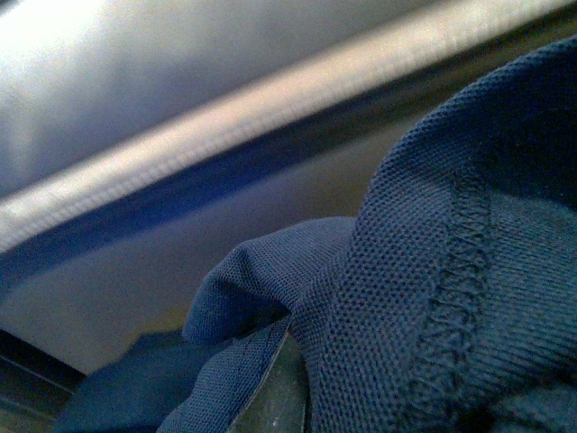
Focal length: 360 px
Prompt: How far off is the point at (338, 335) from the point at (529, 208) (m)?
Response: about 0.044 m

Prompt: How far off is the point at (47, 41) from the point at (300, 345) (m)?
Response: about 0.178 m

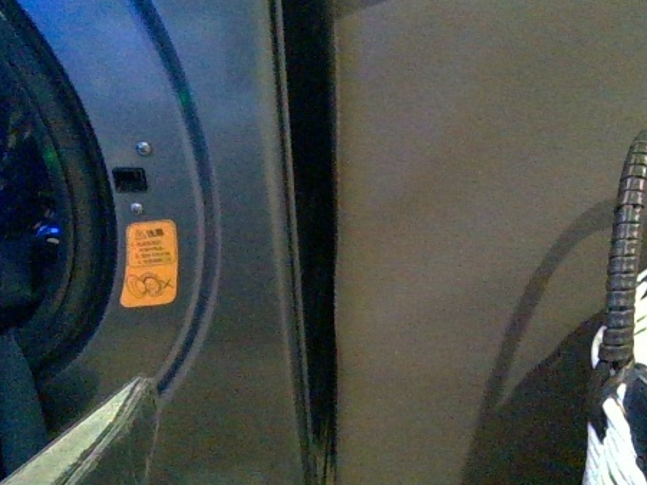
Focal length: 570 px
Prompt: How far off is the point at (574, 256) from the point at (139, 484) (m)?
Response: about 0.316 m

Prompt: How far off is the point at (181, 358) from the point at (169, 13) (m)?
Response: about 0.219 m

